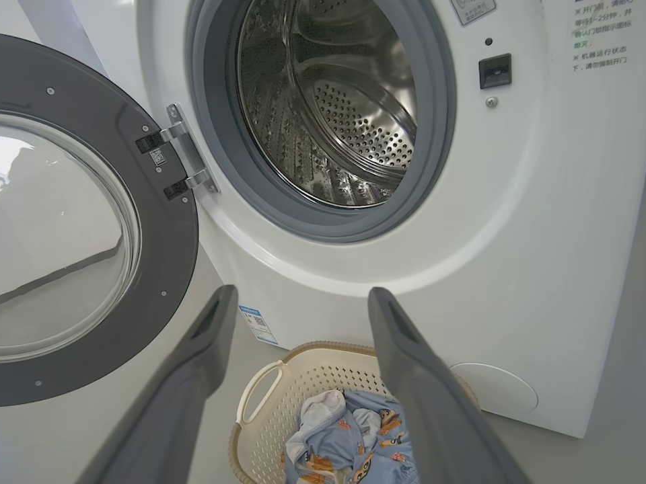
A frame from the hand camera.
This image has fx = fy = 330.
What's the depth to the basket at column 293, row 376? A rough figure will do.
Its depth is about 51 centimeters.
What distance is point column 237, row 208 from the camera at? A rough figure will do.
I'd say 50 centimeters.
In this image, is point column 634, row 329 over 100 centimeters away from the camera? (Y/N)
N
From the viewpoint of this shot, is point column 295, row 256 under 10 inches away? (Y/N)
N
